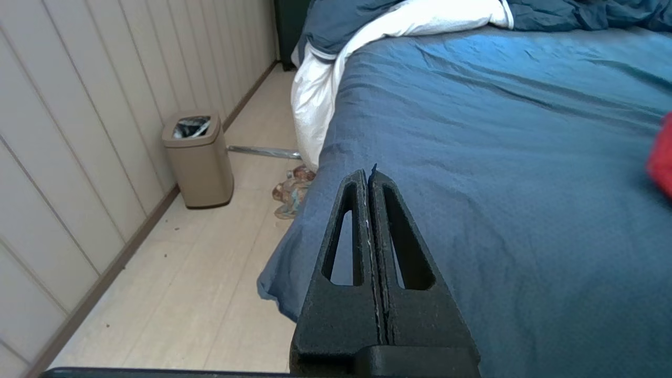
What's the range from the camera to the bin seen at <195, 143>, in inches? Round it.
37 inches
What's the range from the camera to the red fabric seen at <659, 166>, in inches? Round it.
15 inches
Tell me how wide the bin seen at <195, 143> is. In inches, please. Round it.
6 inches
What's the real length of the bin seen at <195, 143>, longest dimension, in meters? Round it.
0.30 meters
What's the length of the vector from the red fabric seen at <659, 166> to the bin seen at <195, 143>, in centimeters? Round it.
94 centimeters
